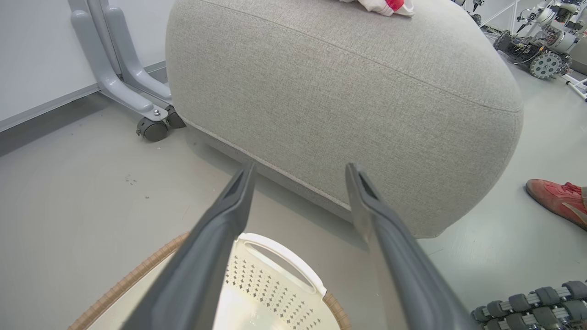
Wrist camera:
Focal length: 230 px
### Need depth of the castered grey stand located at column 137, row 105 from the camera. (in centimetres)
50.0 centimetres

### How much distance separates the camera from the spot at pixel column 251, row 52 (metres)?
0.292 metres

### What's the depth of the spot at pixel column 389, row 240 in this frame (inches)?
2.6 inches

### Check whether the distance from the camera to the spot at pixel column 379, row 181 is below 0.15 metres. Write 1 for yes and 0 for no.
0

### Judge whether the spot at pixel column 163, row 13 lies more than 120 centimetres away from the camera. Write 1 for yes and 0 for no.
0

